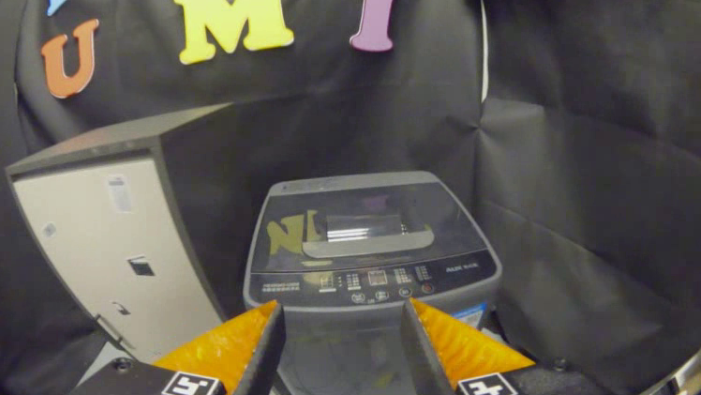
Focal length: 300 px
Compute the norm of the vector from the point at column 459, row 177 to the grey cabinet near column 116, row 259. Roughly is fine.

Approx. 36 in

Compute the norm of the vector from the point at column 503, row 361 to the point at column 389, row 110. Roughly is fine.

Approx. 34 in

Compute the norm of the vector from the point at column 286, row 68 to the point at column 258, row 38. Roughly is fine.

Approx. 5 in

